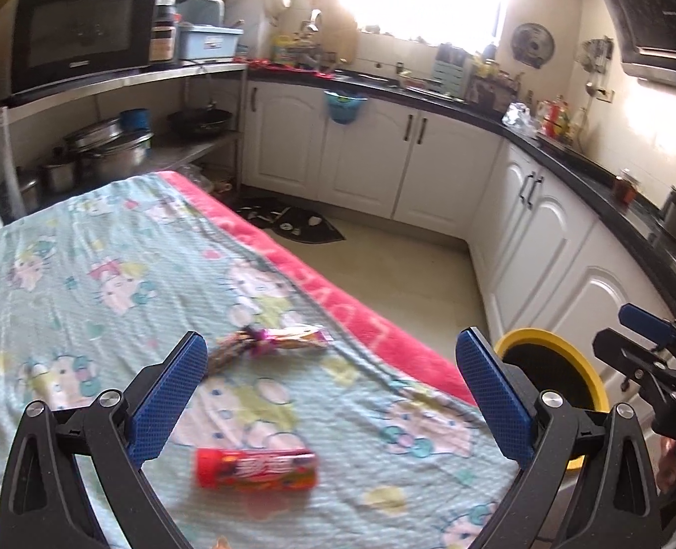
Distance of pixel (390, 311) from the lens, in meters? Roughly is fine. Return JSON. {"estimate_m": 1.2}
Distance of pixel (489, 241) from the lens, in meters? Roughly is fine. Return JSON. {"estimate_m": 1.2}
Which one is closer to the lens, pixel (439, 130) or pixel (250, 475), in this image? Return JSON. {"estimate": "pixel (250, 475)"}
Is it the case that pixel (206, 164) is closer to the camera than pixel (536, 205)? Return JSON. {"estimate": false}
Give me the depth of pixel (444, 148). Use meters. Roughly is fine. Return JSON. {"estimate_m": 1.3}
Pixel (390, 311) to pixel (250, 475), how far, in meters? Roughly is fine. Return JSON. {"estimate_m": 1.1}
